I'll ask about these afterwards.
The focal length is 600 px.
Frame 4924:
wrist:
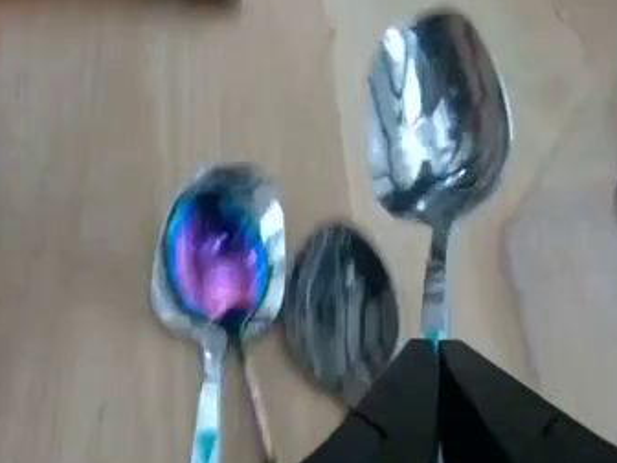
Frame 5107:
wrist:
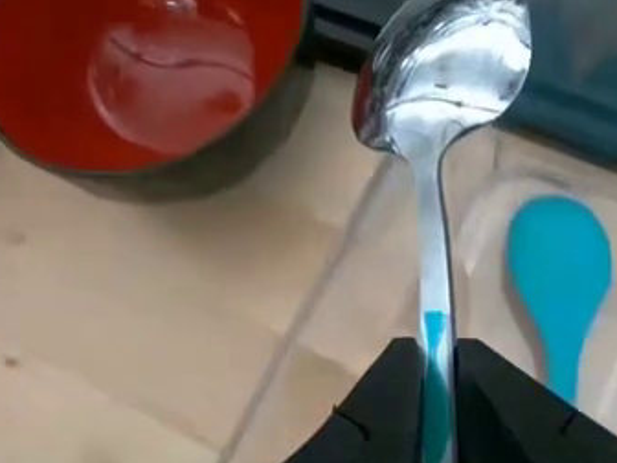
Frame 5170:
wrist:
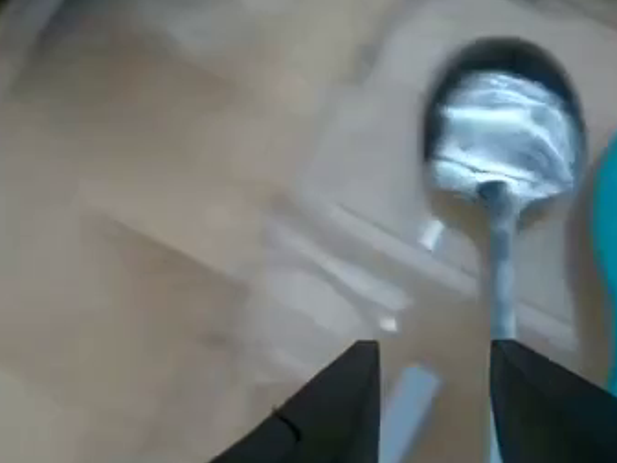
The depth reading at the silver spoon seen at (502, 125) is 5.2 in.
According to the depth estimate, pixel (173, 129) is 6.7 in from the camera.
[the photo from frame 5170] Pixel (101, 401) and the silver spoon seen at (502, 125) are 4.8 in apart.
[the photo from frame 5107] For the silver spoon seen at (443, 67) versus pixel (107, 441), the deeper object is pixel (107, 441).
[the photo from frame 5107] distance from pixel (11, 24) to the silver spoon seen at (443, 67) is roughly 6.5 in
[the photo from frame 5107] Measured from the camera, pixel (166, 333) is 9.1 in away.
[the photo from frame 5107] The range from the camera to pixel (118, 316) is 9.4 in.
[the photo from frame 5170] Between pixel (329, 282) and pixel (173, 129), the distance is 2.4 in.
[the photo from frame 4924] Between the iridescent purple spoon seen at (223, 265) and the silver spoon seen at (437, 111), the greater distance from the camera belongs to the iridescent purple spoon.
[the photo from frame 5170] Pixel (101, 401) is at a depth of 6.3 in.
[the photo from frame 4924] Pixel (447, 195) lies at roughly 4.9 in from the camera.
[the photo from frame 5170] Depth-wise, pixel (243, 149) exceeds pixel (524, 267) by 0.9 in.
